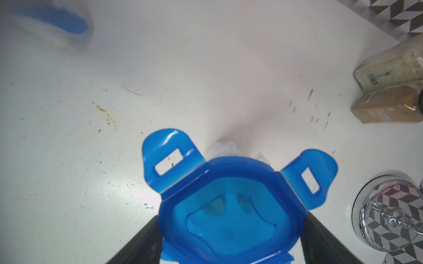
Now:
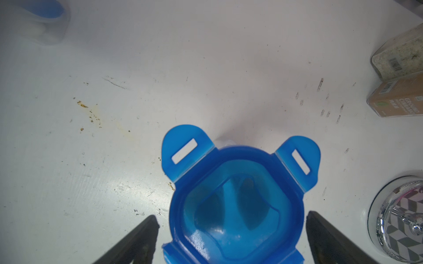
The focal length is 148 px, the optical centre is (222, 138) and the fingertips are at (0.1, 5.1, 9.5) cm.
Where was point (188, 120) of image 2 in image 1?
[194, 124]
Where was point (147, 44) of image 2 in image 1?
[160, 57]
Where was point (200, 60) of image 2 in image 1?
[206, 72]
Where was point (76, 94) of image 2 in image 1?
[95, 99]
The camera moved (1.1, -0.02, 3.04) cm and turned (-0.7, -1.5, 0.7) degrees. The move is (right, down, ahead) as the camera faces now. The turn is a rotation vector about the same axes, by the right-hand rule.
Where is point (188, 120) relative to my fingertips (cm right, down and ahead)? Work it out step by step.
In image 1: (194, 124)
Lens distortion: small
Without the rotation = (194, 124) rotated by (0.7, 1.5, -0.7) degrees = (198, 123)
Parallax in x = 198 - 188 = 10 px
Pixels from centre = 198 - 222 = -24 px
Depth = (focal length * move right - pixels from centre * move ahead) / parallax = (148 * 1.1 - (-24) * 3.04) / 10 = (162.8 - (-72.96)) / 10 = 235.76 / 10 = 23.6 cm
Right of the camera: about -5.4 cm
Down from the camera: about -2.6 cm
Offset = (right, down, depth) - fingertips = (-5.4, -2.6, 23.6) - (0.1, 5.1, 9.5) = (-5.5, -7.7, 14.1) cm
Between the fingers? no
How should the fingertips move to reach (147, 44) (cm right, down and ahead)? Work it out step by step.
In image 1: (160, 57)
Lens distortion: small
Without the rotation = (160, 57) rotated by (0.7, 1.5, -0.7) degrees = (163, 56)
Parallax in x = 163 - 147 = 16 px
Pixels from centre = 163 - 222 = -59 px
Depth = (focal length * move right - pixels from centre * move ahead) / parallax = (148 * 1.1 - (-59) * 3.04) / 16 = (162.8 - (-179.36)) / 16 = 342.16 / 16 = 21.4 cm
Right of the camera: about -11.0 cm
Down from the camera: about -12.7 cm
Offset = (right, down, depth) - fingertips = (-11.0, -12.7, 21.4) - (0.1, 5.1, 9.5) = (-11.1, -17.8, 11.9) cm
Between the fingers? no
